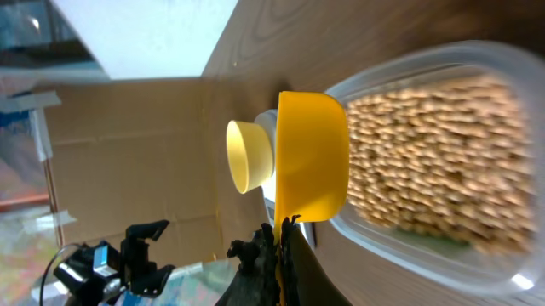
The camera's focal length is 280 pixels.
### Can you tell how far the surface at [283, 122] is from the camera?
10.7cm

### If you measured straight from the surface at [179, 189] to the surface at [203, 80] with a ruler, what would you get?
46.9cm

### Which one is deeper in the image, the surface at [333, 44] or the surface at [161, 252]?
the surface at [161, 252]

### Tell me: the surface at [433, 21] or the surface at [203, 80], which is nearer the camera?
the surface at [433, 21]

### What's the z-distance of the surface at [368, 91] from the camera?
18.6cm

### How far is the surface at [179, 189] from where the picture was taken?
116.7cm

